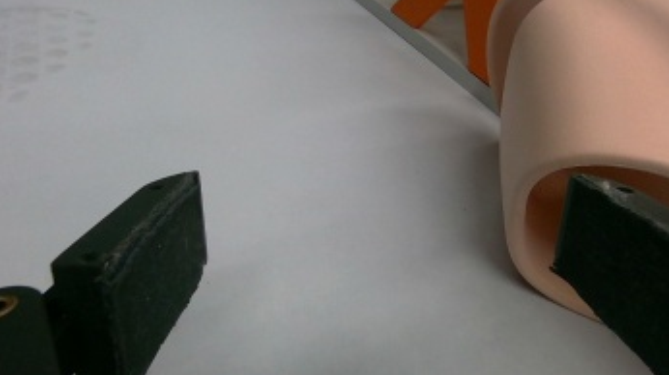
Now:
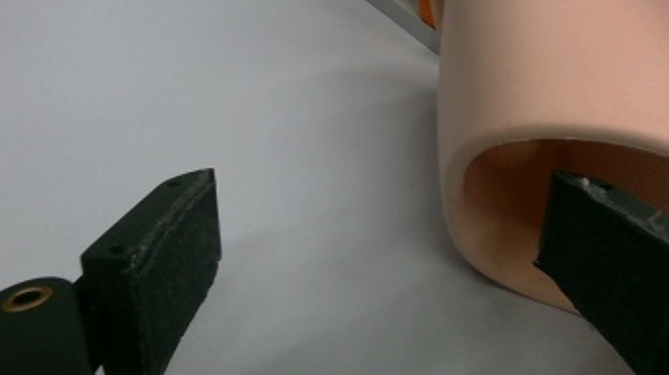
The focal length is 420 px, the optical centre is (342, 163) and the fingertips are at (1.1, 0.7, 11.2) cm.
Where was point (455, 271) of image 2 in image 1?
[505, 283]
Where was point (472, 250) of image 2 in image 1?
[524, 263]
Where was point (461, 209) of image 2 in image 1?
[522, 225]
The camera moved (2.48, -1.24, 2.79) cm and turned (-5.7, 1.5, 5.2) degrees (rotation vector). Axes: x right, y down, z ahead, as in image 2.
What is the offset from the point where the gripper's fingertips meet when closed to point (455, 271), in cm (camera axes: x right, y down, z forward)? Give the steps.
Same point in image 1: (505, 283)
Lens distortion: small
With the camera's turn undone = (505, 283) rotated by (5.7, -1.5, -5.2) degrees = (497, 224)
Shift in y = 224 − 271 = -47 px
Pixels from centre = 224 − 163 = 61 px
Depth = (focal length × move down − pixels from centre × move ahead) / shift = (420 × (-1.24) − 61 × 2.79) / (-47) = (-520.8 − 170.19) / (-47) = -690.99 / (-47) = 14.7 cm
Right of the camera = (x − centre x) × depth / focal length = (455 − 342) × 14.7 / 420 = 4.0 cm
Down from the camera = (y − centre y) × depth / focal length = (271 − 163) × 14.7 / 420 = 3.8 cm
From the fingertips = (right, down, depth) − fingertips = (4.0, 3.8, 14.7) − (1.1, 0.7, 11.2) = (2.9, 3.1, 3.5) cm
Between the fingers? no
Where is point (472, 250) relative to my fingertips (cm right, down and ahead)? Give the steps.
Same point in image 1: (524, 263)
Lens distortion: small
With the camera's turn undone = (524, 263) rotated by (5.7, -1.5, -5.2) degrees = (514, 203)
Shift in y = 203 − 250 = -47 px
Pixels from centre = 203 − 163 = 40 px
Depth = (focal length × move down − pixels from centre × move ahead) / shift = (420 × (-1.24) − 40 × 2.79) / (-47) = (-520.8 − 111.6) / (-47) = -632.4 / (-47) = 13.5 cm
Right of the camera = (x − centre x) × depth / focal length = (472 − 342) × 13.5 / 420 = 4.2 cm
Down from the camera = (y − centre y) × depth / focal length = (250 − 163) × 13.5 / 420 = 2.8 cm
From the fingertips = (right, down, depth) − fingertips = (4.2, 2.8, 13.5) − (1.1, 0.7, 11.2) = (3.1, 2.1, 2.3) cm
Between the fingers? no
